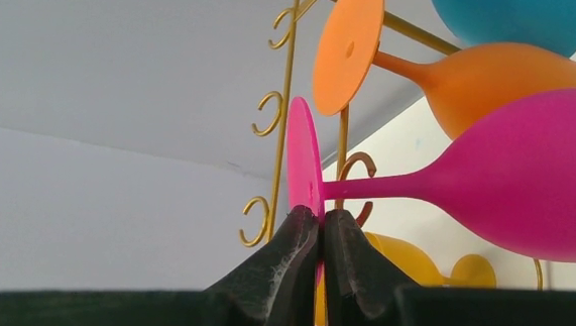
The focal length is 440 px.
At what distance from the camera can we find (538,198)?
0.152 metres

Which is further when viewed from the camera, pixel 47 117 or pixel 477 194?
pixel 47 117

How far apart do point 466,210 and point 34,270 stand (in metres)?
0.878

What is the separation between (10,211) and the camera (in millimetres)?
859

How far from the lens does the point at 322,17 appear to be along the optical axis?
601mm

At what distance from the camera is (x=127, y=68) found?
72.8cm

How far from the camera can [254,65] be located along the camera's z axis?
70.9 centimetres

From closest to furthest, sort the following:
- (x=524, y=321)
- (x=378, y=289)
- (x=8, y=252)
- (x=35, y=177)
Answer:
1. (x=524, y=321)
2. (x=378, y=289)
3. (x=8, y=252)
4. (x=35, y=177)

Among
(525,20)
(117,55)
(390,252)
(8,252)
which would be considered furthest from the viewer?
(8,252)

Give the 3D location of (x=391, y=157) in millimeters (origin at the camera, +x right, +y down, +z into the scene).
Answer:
(184, -9, 753)

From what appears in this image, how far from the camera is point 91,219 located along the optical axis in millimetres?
913

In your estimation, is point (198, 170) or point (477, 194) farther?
point (198, 170)

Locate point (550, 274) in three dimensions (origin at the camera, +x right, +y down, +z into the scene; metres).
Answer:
(0.279, 0.118, 0.436)

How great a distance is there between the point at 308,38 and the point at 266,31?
61 mm

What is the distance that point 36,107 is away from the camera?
33.14 inches

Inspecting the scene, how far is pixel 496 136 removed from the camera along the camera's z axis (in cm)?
16.0

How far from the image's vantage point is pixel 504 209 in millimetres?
156

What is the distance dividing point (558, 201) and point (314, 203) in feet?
0.295

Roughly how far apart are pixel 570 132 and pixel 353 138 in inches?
29.30

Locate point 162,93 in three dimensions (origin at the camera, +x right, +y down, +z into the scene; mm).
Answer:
(-218, -123, 794)

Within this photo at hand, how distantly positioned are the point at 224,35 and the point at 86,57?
23.0 cm

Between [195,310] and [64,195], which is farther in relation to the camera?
[64,195]

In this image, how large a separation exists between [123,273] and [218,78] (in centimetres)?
44.6
